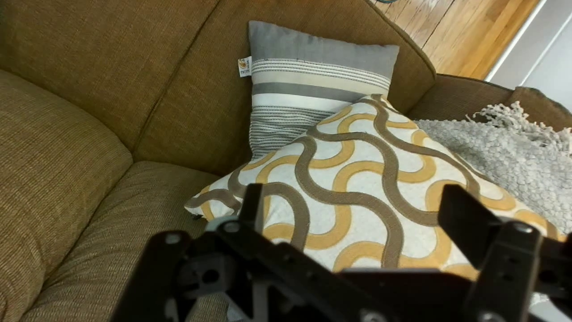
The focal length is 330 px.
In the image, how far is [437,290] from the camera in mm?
88

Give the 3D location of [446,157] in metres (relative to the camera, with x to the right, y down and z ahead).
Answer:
(0.253, -0.007, 0.526)

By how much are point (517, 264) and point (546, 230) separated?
19.72 inches

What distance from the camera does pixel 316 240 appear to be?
1.452 feet

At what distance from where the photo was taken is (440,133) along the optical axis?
732 mm

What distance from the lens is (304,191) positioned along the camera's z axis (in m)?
0.485

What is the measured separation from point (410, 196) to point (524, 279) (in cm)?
39.9

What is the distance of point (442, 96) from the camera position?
0.818 m

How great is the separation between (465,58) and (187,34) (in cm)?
120.8

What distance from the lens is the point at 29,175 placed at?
524mm

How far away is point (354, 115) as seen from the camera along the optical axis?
597mm

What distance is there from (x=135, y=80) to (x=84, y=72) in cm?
9.9

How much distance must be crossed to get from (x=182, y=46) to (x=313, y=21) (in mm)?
297

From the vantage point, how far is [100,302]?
50.5 centimetres

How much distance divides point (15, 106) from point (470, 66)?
155.5cm

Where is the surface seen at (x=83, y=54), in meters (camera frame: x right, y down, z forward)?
(-0.425, -0.224, 0.681)

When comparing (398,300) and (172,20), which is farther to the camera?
(172,20)

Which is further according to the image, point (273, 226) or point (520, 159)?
point (520, 159)

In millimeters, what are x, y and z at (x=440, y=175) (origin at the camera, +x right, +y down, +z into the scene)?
(228, 20, 490)

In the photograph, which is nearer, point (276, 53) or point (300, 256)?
point (300, 256)

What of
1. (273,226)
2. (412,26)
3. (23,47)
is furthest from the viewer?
(412,26)

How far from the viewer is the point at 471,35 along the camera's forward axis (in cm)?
137.0

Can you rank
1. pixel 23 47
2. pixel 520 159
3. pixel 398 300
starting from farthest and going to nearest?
pixel 23 47, pixel 520 159, pixel 398 300
